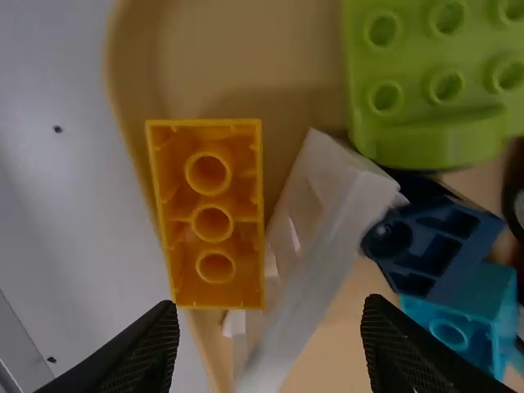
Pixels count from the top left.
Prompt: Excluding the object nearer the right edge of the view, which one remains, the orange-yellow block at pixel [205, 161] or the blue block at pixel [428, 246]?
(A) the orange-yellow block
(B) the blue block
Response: A

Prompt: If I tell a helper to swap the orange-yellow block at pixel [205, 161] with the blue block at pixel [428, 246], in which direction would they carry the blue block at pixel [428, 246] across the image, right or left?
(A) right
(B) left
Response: B

